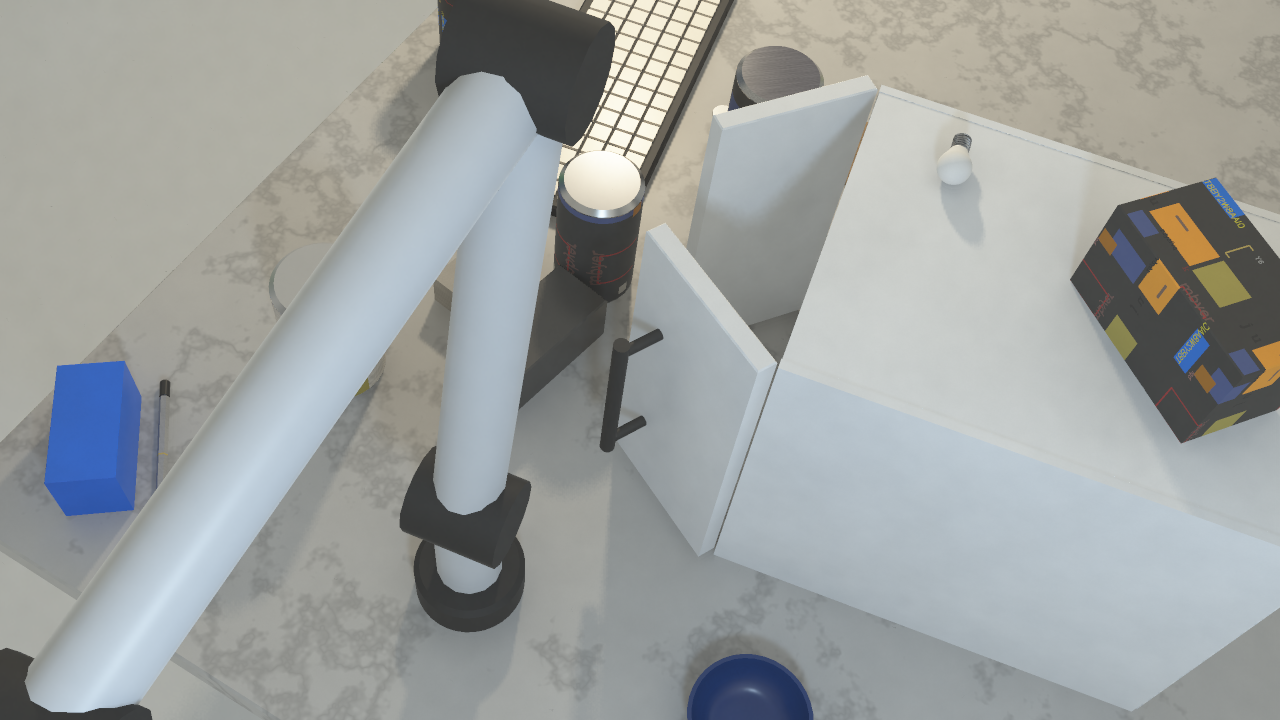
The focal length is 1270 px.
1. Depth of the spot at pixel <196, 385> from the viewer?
0.970 metres
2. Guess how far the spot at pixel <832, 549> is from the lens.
0.863 metres
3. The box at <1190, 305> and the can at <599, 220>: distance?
0.428 metres
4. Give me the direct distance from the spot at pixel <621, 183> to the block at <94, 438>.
0.417 metres
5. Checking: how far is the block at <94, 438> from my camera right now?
0.881 metres
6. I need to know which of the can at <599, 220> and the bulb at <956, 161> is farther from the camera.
The can
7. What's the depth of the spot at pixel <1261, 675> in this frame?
0.923 metres
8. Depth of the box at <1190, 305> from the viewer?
0.673 metres
